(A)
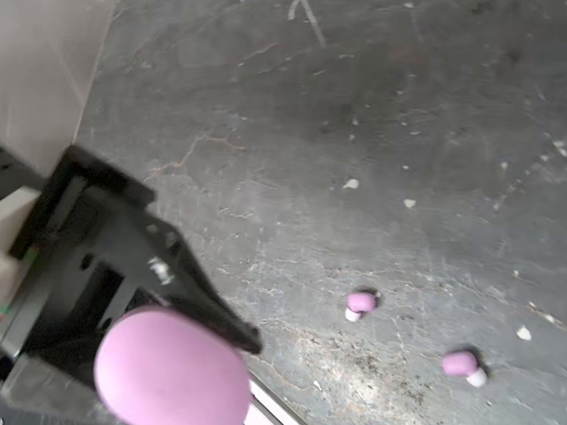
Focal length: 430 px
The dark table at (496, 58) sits 339 millimetres from the camera.
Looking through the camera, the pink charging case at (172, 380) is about 143 millimetres away.
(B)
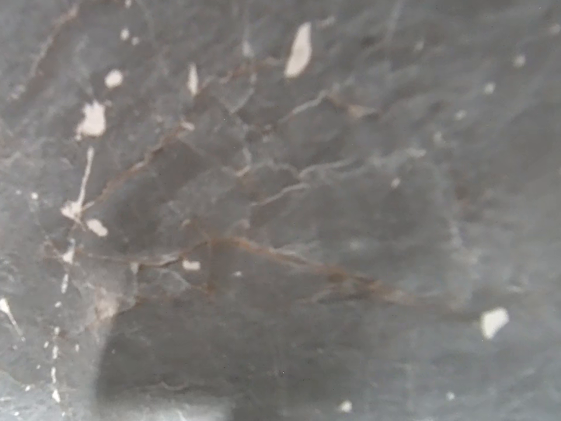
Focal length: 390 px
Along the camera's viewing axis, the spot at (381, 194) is 82 millimetres out.
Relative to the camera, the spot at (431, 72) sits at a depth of 77 millimetres.
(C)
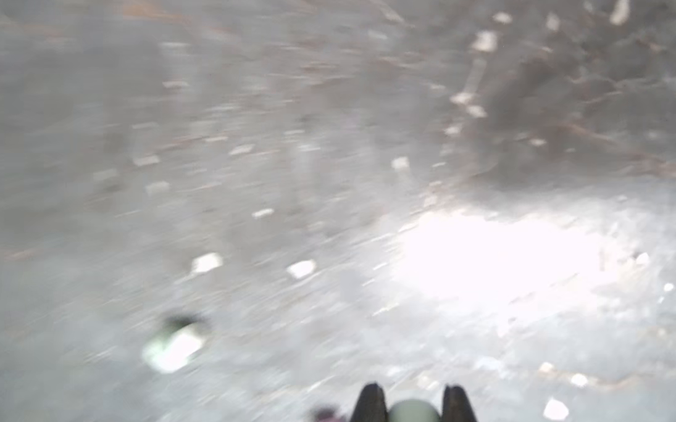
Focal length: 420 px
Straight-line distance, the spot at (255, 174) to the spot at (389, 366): 94 millimetres.
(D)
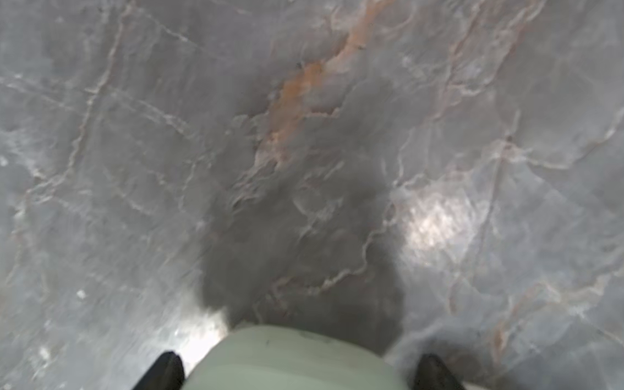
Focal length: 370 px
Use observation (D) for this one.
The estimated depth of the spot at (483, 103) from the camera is 91 millimetres.
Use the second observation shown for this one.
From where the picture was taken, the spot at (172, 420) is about 93 millimetres away.
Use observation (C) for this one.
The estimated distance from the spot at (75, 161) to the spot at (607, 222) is 235 millimetres.
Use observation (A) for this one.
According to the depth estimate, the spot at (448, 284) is 331 millimetres from the camera.
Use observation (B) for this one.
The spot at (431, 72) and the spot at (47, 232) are 75 millimetres apart.
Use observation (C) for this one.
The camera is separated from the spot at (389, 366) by 183 millimetres.
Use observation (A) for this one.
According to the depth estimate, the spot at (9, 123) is 659 millimetres from the camera.
